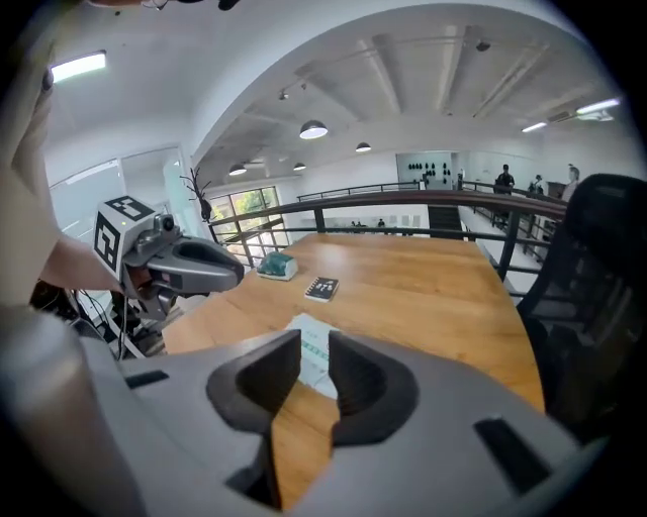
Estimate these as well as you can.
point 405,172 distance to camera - 18.2 ft
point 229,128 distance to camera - 10.1 ft
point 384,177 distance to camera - 17.9 ft
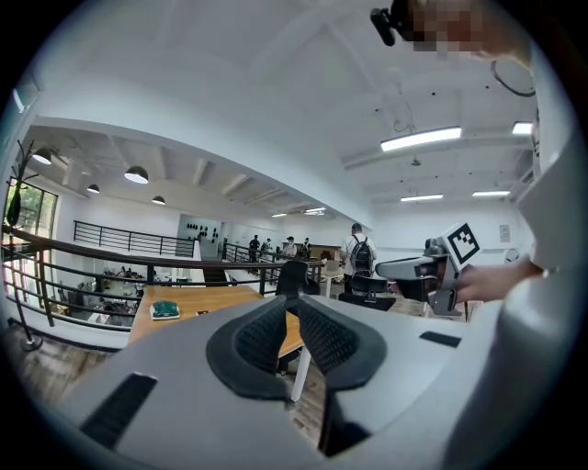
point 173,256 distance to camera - 16.5 ft
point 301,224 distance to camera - 25.0 ft
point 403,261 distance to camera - 0.7 ft
